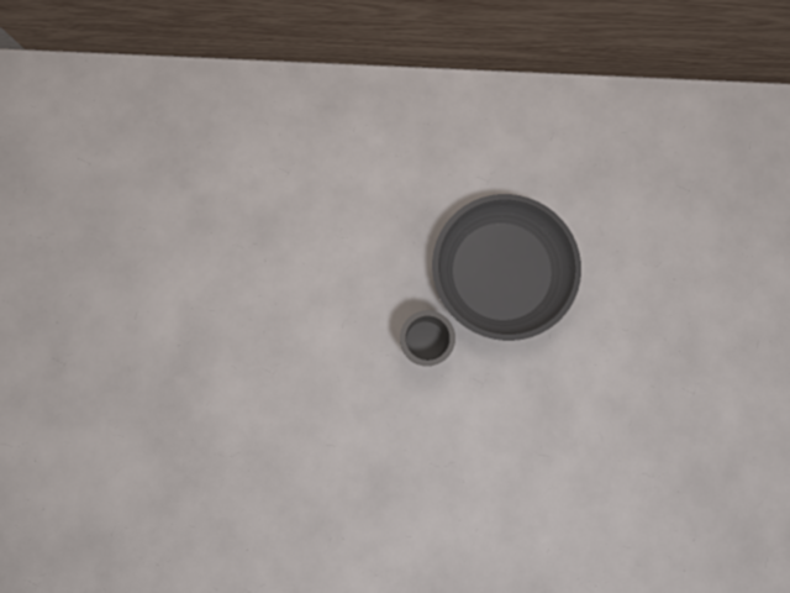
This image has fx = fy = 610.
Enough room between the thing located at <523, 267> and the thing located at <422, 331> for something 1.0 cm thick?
no
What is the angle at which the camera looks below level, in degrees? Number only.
82
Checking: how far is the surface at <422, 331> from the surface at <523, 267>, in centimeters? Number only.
10.0
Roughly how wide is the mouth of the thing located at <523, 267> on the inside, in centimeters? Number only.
10.9
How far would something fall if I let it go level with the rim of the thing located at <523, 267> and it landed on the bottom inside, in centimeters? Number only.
2.2
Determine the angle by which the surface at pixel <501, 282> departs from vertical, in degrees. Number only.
90
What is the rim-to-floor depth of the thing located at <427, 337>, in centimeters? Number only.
3.3
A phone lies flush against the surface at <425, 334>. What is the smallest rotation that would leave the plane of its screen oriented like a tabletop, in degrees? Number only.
0
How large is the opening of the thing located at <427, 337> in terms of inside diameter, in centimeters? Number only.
3.4
